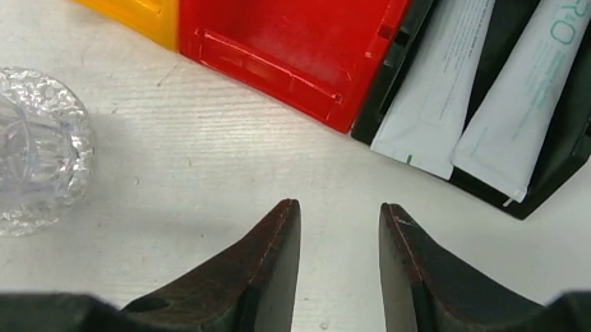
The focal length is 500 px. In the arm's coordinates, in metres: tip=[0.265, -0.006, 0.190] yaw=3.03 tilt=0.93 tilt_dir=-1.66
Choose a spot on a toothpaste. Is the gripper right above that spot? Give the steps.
Toothpaste: at (498, 148)
Spot straight below the gripper: (349, 195)
Error right in the picture ≈ 0.087 m
Error up in the picture ≈ 0.030 m
Picture right, in the arm's axes = (cos(yaw), sin(yaw)) = (cos(3.03), sin(3.03)) = (-0.994, 0.111)
Picture up, in the arm's axes = (-sin(yaw), cos(yaw)) = (-0.111, -0.994)
Move = error right × picture right + error up × picture up = 0.087 × (-0.994, 0.111) + 0.030 × (-0.111, -0.994) = (-0.090, -0.020) m
Target = tip + move = (0.265, -0.006) + (-0.090, -0.020) = (0.175, -0.026) m
Distance to move = √((-0.090)² + (-0.020)²) = 0.092 m
Lined up (within 0.02 m)? 0.092 ≥ 0.02, so no
